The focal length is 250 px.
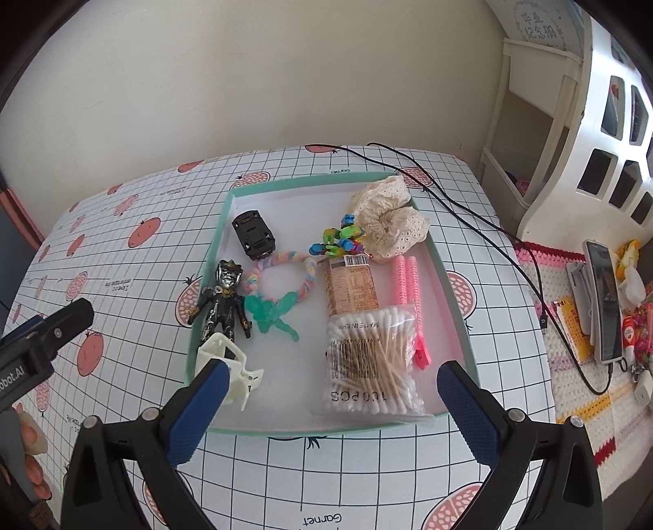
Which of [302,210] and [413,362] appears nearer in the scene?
[413,362]

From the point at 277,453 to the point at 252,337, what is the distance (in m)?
0.106

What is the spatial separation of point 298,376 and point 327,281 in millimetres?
88

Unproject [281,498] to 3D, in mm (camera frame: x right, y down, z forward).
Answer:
(-39, 164, 142)

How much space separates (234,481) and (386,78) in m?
0.620

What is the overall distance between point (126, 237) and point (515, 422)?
0.517 meters

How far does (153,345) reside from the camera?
21.8cm

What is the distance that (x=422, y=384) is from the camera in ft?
0.612

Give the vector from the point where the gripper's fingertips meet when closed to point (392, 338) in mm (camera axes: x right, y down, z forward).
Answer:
(39, -4, 29)

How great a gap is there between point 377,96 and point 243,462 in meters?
0.587

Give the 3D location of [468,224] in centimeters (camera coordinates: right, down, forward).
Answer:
(17.9, -8.2, 28.4)

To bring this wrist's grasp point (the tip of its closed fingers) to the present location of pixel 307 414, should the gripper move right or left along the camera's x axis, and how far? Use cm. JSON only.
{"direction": "left", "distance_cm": 2.0}

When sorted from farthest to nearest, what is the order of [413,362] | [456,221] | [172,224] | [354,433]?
[172,224]
[456,221]
[413,362]
[354,433]

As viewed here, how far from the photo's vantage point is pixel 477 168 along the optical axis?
1.519 feet

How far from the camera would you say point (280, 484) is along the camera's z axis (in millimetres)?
149

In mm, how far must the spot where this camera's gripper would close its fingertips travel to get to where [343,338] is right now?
39

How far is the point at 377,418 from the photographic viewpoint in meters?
0.152

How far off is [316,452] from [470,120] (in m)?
0.609

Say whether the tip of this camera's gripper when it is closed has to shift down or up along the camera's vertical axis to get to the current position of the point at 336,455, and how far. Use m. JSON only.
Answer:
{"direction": "down", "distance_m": 0.092}

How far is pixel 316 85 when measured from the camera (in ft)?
1.218

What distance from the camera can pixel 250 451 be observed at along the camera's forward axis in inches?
6.47

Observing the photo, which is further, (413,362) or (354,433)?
(413,362)

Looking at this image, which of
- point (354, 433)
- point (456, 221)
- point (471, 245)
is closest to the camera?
point (354, 433)

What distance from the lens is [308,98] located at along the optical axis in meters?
0.394

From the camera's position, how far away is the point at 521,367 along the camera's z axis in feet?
0.607

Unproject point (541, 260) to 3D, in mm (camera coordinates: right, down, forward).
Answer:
(286, -37, 251)

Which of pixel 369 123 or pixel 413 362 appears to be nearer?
pixel 413 362
